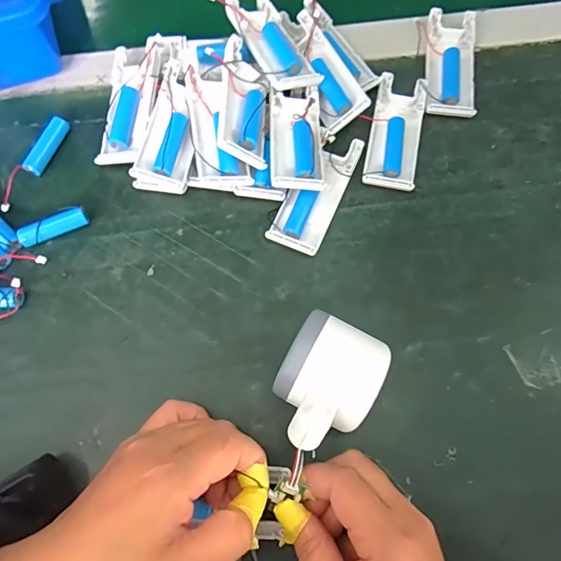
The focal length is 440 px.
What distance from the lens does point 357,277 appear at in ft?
1.054

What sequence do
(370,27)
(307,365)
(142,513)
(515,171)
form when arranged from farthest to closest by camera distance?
(370,27), (515,171), (307,365), (142,513)

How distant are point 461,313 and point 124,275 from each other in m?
0.246

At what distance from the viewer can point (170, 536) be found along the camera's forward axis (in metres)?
0.204

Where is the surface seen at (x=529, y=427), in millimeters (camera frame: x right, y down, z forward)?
(163, 97, 286)

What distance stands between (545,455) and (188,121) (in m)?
0.339

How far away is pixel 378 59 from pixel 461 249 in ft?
0.619

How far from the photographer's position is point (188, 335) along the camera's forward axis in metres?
0.309

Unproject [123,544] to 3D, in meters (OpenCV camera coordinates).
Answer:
(-0.069, 0.116, 0.192)

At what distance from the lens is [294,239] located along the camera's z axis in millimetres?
321

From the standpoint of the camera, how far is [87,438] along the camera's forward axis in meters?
0.284

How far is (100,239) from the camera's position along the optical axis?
0.330m

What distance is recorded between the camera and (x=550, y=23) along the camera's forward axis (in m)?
0.387

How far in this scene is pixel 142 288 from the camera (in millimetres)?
319

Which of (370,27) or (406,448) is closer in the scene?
(406,448)

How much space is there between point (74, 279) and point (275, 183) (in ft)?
0.532

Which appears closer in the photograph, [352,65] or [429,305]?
[429,305]

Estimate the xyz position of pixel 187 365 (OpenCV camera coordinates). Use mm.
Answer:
(-65, 59, 302)

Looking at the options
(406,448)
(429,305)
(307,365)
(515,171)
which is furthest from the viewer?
(515,171)

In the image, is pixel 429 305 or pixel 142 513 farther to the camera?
pixel 429 305

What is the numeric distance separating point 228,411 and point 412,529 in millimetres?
131

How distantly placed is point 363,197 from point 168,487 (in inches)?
9.61

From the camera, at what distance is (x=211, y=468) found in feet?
0.712
